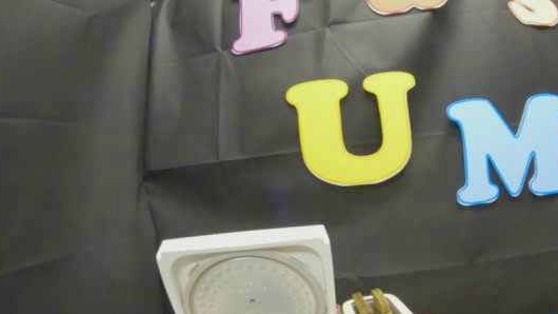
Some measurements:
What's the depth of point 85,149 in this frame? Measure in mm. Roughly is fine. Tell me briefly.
It's roughly 893mm from the lens.
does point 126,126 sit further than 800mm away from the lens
yes
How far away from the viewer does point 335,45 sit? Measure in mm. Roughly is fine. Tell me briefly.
Around 951mm.
